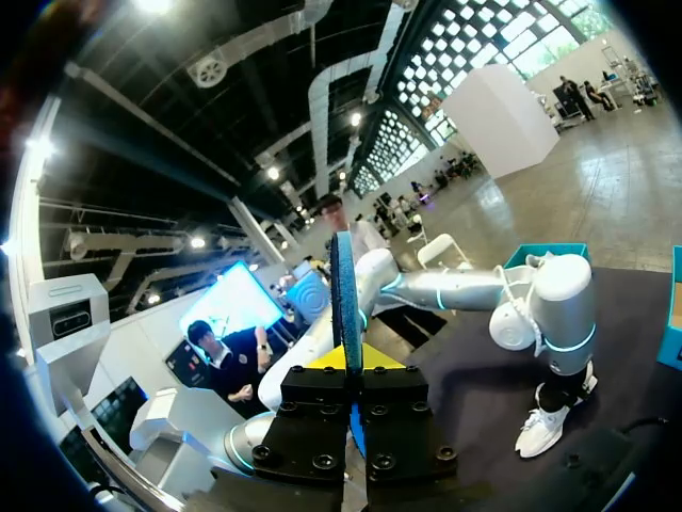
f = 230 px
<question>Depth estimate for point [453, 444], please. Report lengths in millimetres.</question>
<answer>Approximately 458 millimetres.</answer>
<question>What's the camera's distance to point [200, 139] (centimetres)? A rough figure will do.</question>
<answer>I'd estimate 311 centimetres.</answer>
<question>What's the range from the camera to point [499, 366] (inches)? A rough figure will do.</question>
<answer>The depth is 24 inches.</answer>
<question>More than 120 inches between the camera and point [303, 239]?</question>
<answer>yes</answer>
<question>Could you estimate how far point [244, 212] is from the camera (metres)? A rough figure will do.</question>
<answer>I'd estimate 5.60 metres.</answer>
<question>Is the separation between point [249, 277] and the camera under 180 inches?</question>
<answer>yes</answer>
